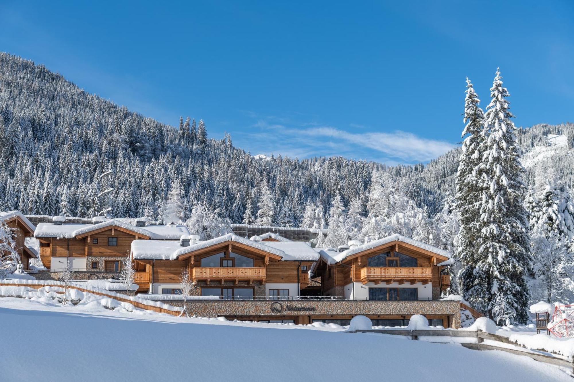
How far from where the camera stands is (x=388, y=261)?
40.5 metres

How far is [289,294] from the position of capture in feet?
133

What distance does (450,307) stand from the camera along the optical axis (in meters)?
37.7

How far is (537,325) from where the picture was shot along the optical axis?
1202 inches

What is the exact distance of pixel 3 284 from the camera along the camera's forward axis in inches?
1172

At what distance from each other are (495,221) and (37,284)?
98.1 ft

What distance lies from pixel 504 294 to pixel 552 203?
17795 millimetres

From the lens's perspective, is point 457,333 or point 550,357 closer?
point 550,357

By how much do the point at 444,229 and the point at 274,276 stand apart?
74.4 ft

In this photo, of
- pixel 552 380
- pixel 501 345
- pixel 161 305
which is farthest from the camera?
pixel 161 305

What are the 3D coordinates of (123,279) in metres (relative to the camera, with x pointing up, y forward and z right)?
(-7.04, 45.62, -13.04)

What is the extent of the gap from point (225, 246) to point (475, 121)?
70.8 feet

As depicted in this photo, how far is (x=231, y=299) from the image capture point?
36500 mm

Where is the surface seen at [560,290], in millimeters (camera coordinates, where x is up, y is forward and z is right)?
(-8168, 46969, 22396)

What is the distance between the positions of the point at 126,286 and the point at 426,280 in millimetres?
20174

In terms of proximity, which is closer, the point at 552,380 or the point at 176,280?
the point at 552,380

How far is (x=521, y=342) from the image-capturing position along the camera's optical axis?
16.1 m

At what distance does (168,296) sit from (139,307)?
650cm

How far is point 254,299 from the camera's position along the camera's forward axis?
3697 centimetres

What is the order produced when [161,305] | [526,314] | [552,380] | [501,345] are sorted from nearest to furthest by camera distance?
1. [552,380]
2. [501,345]
3. [161,305]
4. [526,314]

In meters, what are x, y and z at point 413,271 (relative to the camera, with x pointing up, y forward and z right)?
(-5.53, 39.38, 8.73)

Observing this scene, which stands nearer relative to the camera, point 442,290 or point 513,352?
point 513,352

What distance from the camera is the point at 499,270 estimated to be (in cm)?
3916
